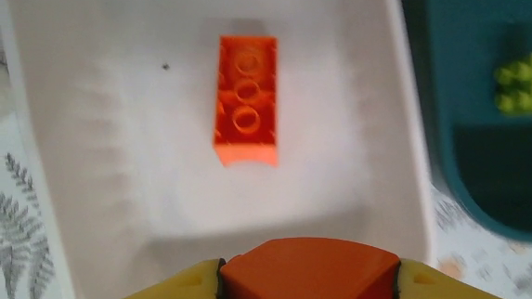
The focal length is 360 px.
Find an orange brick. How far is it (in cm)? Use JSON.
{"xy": [297, 284], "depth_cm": 7.5}
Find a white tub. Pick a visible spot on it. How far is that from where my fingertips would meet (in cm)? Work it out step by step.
Where the fingertips would meet: at (307, 282), depth ≈ 9.4 cm
White tub: at (121, 187), depth ≈ 19.9 cm
Ahead = object depth - fingertip depth = 19.9 - 9.4 = 10.5 cm
Right of the fingertips ≈ -10.1 cm
Down from the fingertips ≈ -1.4 cm
Total distance = √(ahead² + right² + down²) = √(10.5² + (-10.1)² + (-1.4)²) = 14.6 cm
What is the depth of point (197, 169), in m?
0.212
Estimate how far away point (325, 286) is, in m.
0.075
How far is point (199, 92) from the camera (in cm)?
21.1
